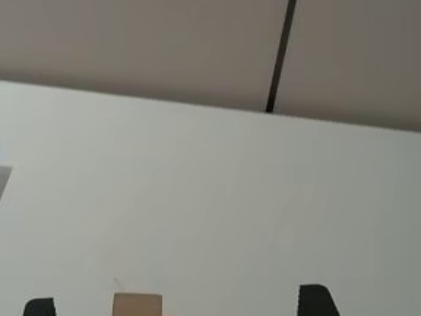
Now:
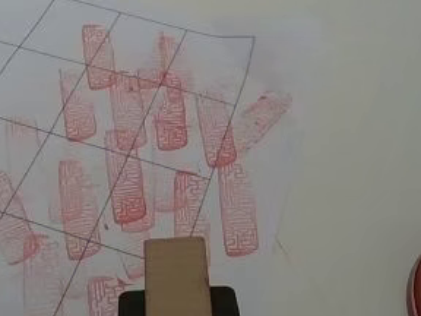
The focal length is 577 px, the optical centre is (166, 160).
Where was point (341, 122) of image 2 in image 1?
[19, 227]
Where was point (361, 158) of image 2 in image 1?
[32, 256]
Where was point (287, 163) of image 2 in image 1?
out of view
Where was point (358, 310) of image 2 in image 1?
out of view
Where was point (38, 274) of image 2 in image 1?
out of view
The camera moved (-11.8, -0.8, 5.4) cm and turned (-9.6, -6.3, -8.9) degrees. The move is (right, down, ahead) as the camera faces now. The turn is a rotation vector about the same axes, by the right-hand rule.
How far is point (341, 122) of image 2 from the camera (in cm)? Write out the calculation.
Match in image 1: (19, 227)
Lens distortion: small
Without the rotation = (19, 227) rotated by (9.6, 6.3, 8.9) degrees = (84, 112)
Disparity in x = 84 - 341 = -257 px
Pixels from centre = 84 - 166 = -82 px
Depth = (focal length * move right - pixels from centre * move ahead) / disparity = (577 * (-11.8) - (-82) * 5.4) / (-257) = (-6808.6 - (-442.8)) / (-257) = -6365.8 / (-257) = 24.8 cm
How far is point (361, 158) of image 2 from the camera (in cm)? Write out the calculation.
Match in image 1: (32, 256)
Lens distortion: small
Without the rotation = (32, 256) rotated by (9.6, 6.3, 8.9) degrees = (93, 142)
Disparity in x = 93 - 361 = -268 px
Pixels from centre = 93 - 166 = -73 px
Depth = (focal length * move right - pixels from centre * move ahead) / disparity = (577 * (-11.8) - (-73) * 5.4) / (-268) = (-6808.6 - (-394.2)) / (-268) = -6414.4 / (-268) = 23.9 cm
